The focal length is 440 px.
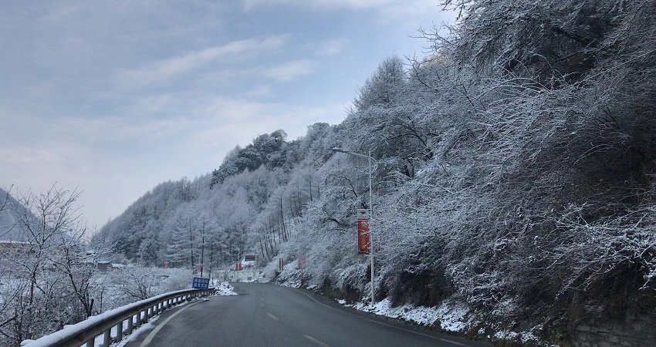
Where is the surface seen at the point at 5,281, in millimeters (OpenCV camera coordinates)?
(-9445, 3178, 13039)

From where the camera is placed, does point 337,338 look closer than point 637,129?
No

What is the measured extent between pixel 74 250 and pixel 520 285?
1407cm

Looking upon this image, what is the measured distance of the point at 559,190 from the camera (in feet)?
30.0

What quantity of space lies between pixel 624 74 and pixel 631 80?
1.56 ft

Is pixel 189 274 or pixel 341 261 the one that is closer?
pixel 341 261

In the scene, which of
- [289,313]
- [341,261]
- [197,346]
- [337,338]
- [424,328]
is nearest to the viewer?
[197,346]

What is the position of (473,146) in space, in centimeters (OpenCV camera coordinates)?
(469, -86, 1434)

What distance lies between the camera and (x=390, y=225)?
17.6 metres

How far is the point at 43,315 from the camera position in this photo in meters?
12.7

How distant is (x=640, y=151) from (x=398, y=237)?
9796 mm

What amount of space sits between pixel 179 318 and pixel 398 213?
886 cm

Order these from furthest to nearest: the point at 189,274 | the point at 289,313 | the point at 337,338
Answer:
the point at 189,274, the point at 289,313, the point at 337,338

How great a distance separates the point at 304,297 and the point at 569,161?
29.1m

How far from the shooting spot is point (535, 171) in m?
9.63

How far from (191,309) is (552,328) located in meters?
14.8

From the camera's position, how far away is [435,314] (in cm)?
1516

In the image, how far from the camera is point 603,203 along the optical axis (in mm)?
8422

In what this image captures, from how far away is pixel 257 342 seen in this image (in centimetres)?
971

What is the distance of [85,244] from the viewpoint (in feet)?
53.5

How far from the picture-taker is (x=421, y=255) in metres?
17.8

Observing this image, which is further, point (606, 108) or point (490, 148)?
point (490, 148)

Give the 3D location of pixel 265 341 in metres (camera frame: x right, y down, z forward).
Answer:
(-1.39, 3.76, 9.97)
